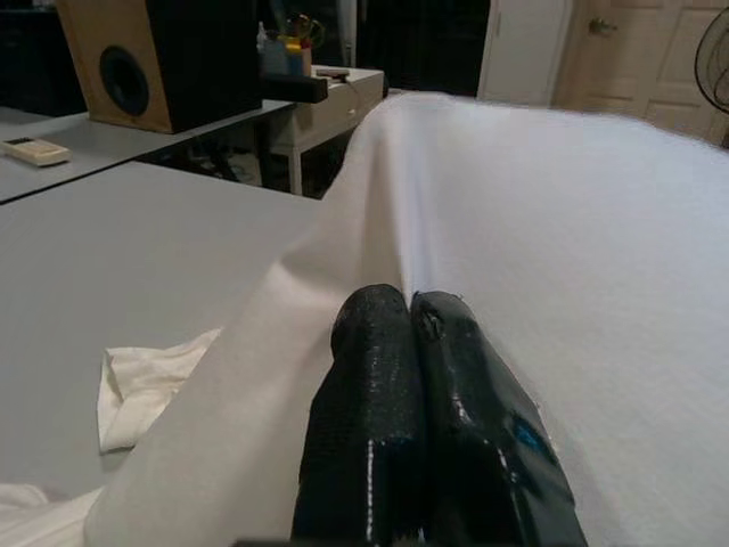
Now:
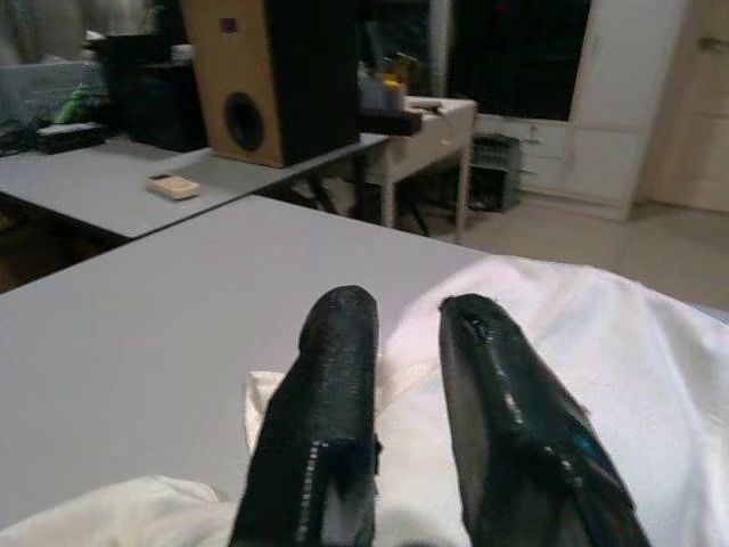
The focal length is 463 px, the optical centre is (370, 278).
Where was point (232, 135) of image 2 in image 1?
[112, 96]
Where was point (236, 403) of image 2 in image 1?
[89, 387]
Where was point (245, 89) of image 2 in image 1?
[122, 42]
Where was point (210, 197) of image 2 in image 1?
[82, 164]
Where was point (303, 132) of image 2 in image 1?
[194, 95]
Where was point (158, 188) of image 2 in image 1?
[17, 153]
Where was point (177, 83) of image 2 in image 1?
[40, 35]
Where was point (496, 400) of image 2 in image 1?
on the gripper
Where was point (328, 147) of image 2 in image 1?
[225, 112]
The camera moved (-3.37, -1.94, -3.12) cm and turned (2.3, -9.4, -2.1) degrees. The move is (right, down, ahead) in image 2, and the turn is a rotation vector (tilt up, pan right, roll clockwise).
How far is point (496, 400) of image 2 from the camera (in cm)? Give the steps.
Same point in image 1: it moves with the camera, so can't triangulate
Estimated depth ~ 6.4 cm
